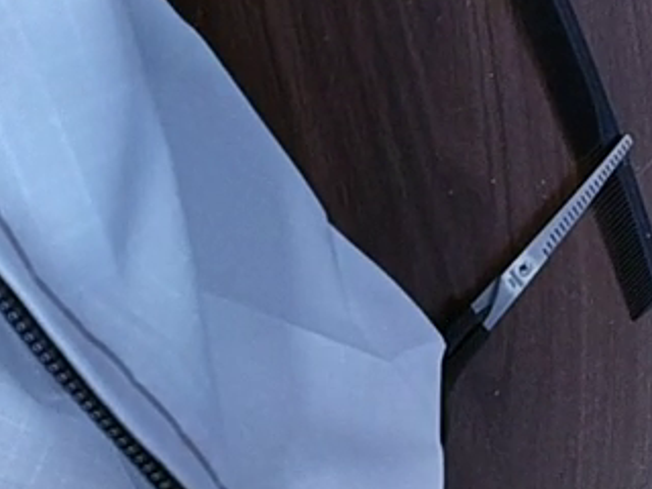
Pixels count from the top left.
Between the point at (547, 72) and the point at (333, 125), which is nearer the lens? the point at (333, 125)
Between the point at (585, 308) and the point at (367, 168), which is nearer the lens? the point at (367, 168)
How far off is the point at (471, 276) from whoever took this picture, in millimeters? 235 millimetres
